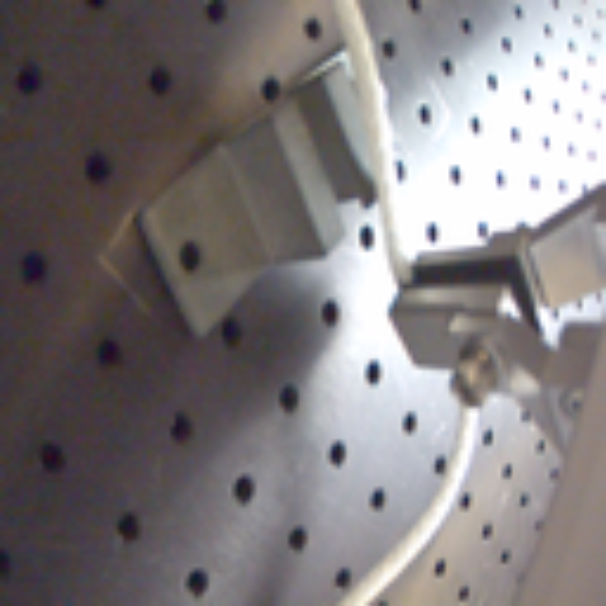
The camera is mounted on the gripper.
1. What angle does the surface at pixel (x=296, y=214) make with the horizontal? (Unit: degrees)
89
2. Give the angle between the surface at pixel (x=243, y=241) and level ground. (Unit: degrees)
1
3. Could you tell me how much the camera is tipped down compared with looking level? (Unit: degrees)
54
